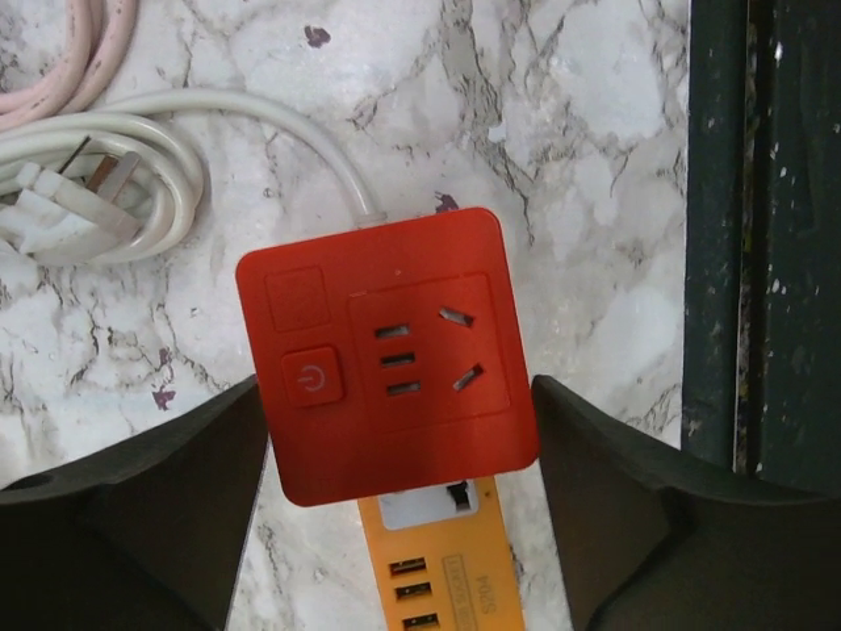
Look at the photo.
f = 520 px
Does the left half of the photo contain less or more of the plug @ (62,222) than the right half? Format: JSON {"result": "more"}
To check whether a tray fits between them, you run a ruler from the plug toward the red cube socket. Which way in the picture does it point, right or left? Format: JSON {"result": "right"}
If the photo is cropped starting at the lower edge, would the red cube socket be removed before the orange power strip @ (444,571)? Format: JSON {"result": "no"}
